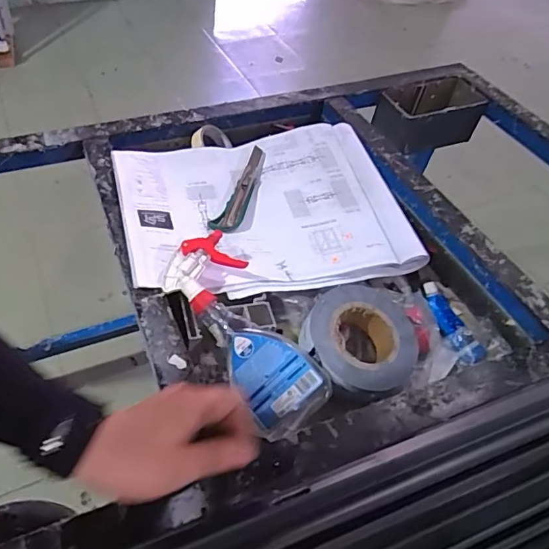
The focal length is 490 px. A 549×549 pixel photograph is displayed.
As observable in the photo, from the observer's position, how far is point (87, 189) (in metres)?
1.794

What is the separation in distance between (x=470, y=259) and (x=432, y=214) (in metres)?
0.095

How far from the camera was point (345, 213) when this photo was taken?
0.795m

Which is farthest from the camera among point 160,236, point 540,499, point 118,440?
point 160,236

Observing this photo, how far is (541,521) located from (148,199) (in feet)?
1.973

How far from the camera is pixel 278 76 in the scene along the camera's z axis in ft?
8.541

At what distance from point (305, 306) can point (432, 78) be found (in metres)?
0.672

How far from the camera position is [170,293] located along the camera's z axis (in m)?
0.625

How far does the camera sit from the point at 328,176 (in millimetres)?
828

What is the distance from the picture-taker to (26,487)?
1.181 meters

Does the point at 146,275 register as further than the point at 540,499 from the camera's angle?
Yes

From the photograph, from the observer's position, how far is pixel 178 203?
30.18 inches

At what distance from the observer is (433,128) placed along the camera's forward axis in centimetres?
105.8

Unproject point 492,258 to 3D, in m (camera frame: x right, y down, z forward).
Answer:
(0.310, -0.027, 0.755)

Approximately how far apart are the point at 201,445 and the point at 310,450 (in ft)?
0.606

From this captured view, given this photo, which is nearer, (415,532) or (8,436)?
(8,436)

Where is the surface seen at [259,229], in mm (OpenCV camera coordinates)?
(-25, -73, 771)

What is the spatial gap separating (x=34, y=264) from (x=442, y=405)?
1.471 m

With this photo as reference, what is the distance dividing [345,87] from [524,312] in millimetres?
555

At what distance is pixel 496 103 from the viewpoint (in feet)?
3.512

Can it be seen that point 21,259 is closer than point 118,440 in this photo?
No

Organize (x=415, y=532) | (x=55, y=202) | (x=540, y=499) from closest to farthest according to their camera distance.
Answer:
(x=415, y=532)
(x=540, y=499)
(x=55, y=202)

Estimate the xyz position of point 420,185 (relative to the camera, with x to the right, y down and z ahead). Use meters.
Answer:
(0.238, -0.149, 0.835)
